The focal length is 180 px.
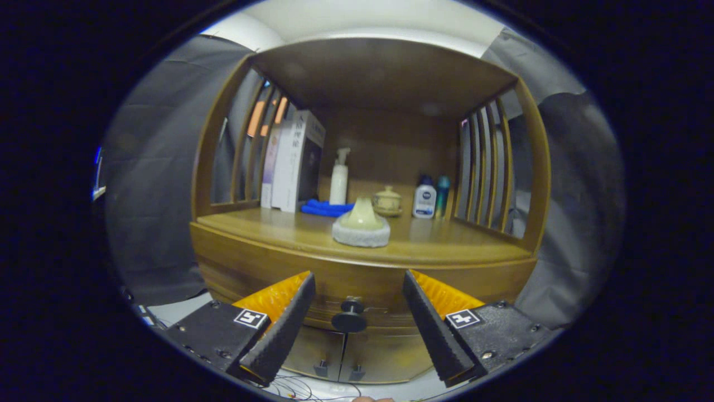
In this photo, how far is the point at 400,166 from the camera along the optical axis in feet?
1.929

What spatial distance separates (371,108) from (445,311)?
2.026ft

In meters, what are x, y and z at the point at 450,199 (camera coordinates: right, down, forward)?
(0.296, -0.017, 0.549)

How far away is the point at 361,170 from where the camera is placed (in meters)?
0.595

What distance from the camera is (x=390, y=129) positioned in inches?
22.90

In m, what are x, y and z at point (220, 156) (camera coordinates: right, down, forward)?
(-0.888, -0.337, 0.821)

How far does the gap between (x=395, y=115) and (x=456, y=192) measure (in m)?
0.378

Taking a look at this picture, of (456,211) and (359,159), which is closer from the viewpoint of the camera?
(456,211)

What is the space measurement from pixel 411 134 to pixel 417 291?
602mm

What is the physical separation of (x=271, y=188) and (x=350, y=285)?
37.0 cm

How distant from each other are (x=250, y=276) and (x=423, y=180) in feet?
1.828

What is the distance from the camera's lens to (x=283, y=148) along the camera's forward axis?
1.368 feet

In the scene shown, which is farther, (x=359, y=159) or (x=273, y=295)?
(x=359, y=159)

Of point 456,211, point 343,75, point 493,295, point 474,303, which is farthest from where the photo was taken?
point 456,211

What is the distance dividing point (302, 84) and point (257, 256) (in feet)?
1.630

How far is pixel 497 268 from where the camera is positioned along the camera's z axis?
14.9cm

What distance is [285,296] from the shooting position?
3.96 inches

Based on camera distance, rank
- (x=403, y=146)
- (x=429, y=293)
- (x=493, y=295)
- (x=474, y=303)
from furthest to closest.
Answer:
(x=403, y=146) > (x=493, y=295) > (x=429, y=293) > (x=474, y=303)

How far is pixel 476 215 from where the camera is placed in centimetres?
38.3

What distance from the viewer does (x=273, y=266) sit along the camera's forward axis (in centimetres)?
16.0

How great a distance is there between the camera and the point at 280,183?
1.375 ft

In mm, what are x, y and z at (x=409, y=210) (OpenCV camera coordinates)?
(159, 28, 589)

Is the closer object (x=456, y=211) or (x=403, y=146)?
(x=456, y=211)
